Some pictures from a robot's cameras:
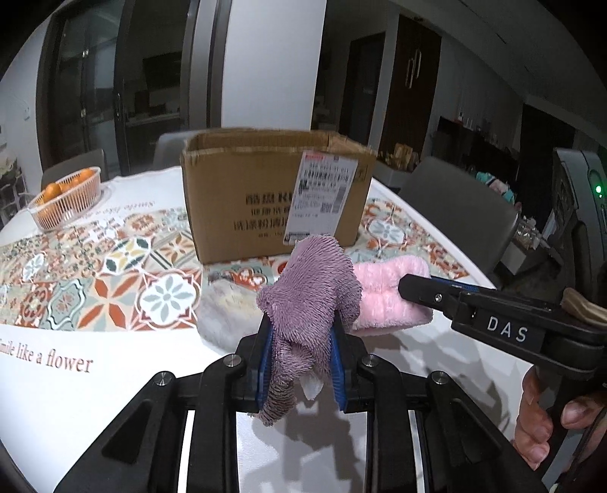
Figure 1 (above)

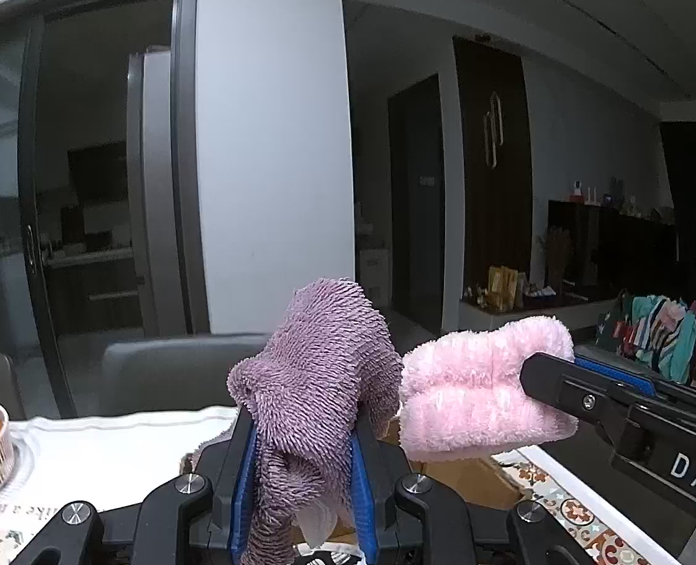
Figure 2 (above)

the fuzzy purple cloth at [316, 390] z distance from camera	9.7 cm
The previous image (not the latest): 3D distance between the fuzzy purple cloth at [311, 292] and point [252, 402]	6.5 cm
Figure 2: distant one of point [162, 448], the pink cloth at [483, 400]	Point [162, 448]
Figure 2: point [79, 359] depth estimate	232.9 cm
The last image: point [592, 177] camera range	291.3 cm
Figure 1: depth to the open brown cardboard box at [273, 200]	26.6 cm
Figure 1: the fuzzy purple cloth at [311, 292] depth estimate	11.7 cm
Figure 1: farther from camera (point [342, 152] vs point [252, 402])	Point [342, 152]
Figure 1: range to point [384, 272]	16.7 cm
